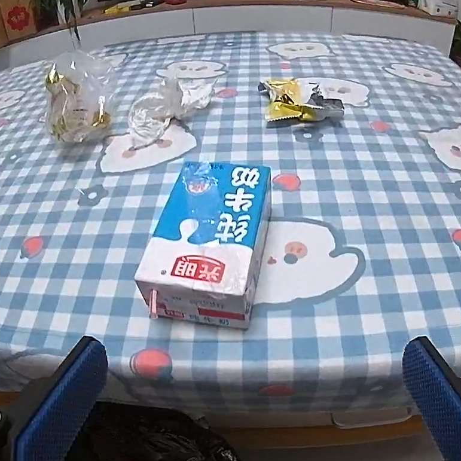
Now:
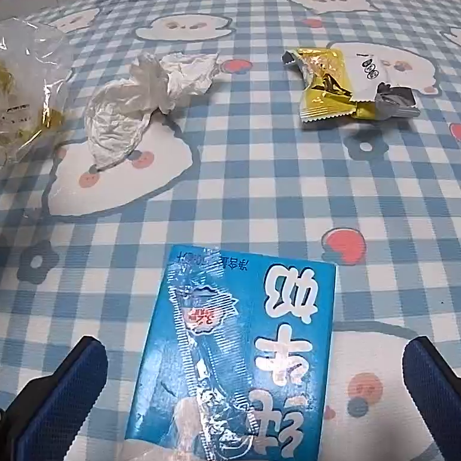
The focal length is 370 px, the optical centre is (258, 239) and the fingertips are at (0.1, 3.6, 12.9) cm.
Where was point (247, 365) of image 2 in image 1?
[219, 204]
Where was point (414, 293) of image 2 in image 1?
[330, 205]
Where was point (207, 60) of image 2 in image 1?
[207, 87]
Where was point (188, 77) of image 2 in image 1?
[195, 97]
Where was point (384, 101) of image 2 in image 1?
[319, 106]
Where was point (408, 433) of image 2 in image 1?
[325, 275]
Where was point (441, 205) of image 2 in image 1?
[355, 164]
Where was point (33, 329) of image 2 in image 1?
[88, 228]
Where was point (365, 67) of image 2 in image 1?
[313, 90]
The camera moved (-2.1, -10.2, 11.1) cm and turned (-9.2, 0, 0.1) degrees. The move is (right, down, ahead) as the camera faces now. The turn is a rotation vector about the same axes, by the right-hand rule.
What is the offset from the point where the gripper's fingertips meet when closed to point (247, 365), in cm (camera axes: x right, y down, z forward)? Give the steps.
In image 1: (219, 204)
Lens distortion: small
Corrected for the turn = (219, 204) rotated by (9.2, 0, -0.1) degrees = (218, 143)
Disparity in y = 143 - 365 = -222 px
Pixels from centre = 143 - 239 = -96 px
Depth = (focal length * move down - pixels from centre * move ahead) / disparity = (370 * (-10.2) - (-96) * 11.1) / (-222) = (-3774 - (-1065.6)) / (-222) = -2708.4 / (-222) = 12.2 cm
Right of the camera ≈ -0.4 cm
Down from the camera ≈ 4.3 cm
From the fingertips = (right, down, depth) - fingertips = (-0.4, 4.3, 12.2) - (0.1, 3.6, 12.9) = (-0.5, 0.7, -0.7) cm
Between the fingers? yes
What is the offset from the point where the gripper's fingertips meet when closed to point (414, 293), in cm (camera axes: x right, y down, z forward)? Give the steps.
In image 1: (330, 205)
Lens distortion: noticeable, but triangulation still works here
Corrected for the turn = (330, 205) rotated by (9.2, 0, -0.1) degrees = (332, 144)
Disparity in y = 144 - 293 = -149 px
Pixels from centre = 144 - 239 = -95 px
Depth = (focal length * move down - pixels from centre * move ahead) / disparity = (370 * (-10.2) - (-95) * 11.1) / (-149) = (-3774 - (-1054.5)) / (-149) = -2719.5 / (-149) = 18.3 cm
Right of the camera ≈ 8.3 cm
Down from the camera ≈ 2.9 cm
From the fingertips = (right, down, depth) - fingertips = (8.3, 2.9, 18.3) - (0.1, 3.6, 12.9) = (8.2, -0.7, 5.4) cm
Between the fingers? no
